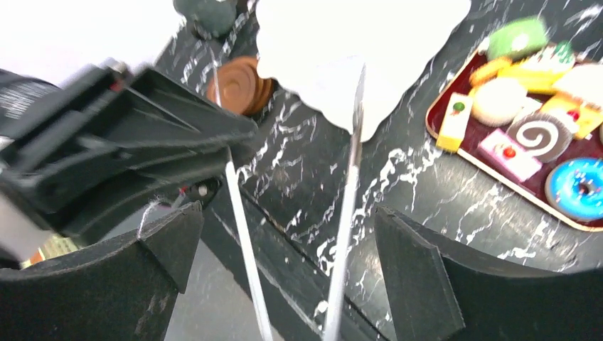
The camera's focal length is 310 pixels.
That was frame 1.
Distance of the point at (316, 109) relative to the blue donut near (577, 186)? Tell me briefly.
~0.358 m
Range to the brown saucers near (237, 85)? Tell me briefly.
It's 0.557 m away.
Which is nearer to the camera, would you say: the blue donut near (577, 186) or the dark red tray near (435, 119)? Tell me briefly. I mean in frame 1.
I'd say the blue donut.
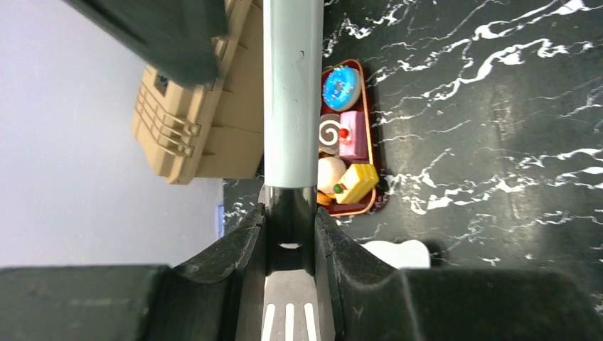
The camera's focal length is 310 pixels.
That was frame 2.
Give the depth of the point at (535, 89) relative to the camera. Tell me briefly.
Roughly 0.317 m.
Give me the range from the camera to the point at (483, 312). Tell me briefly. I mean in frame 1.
Its depth is about 0.062 m.
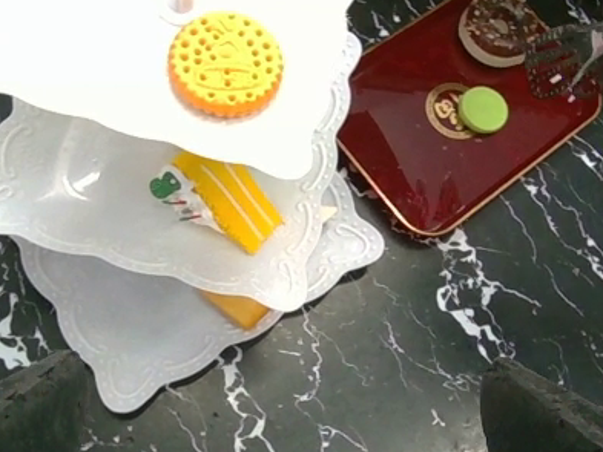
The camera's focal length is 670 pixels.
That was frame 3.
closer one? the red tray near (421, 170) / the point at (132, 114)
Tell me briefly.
The point at (132, 114) sits closer.
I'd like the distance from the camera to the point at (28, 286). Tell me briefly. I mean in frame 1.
0.054 m from the camera.
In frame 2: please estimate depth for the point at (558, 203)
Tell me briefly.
I'd estimate 0.295 m.
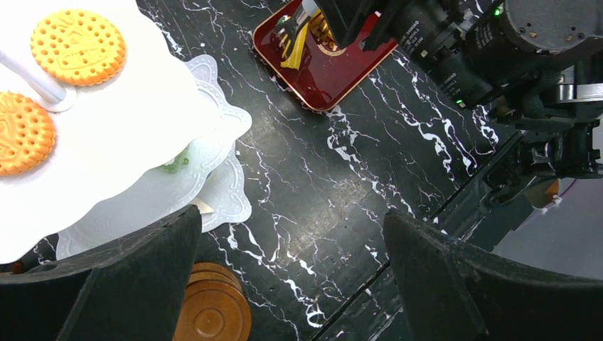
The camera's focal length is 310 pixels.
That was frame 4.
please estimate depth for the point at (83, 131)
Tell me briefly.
0.186 m or so.
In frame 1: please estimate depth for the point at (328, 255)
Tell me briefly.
The camera is 0.476 m from the point at (328, 255).
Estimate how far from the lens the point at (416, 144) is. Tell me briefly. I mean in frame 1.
The camera is 0.446 m from the point at (416, 144).
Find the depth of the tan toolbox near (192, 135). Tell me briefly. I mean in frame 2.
I'd estimate 0.500 m.
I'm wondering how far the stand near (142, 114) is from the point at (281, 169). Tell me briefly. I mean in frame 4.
Best guess: 0.291 m.
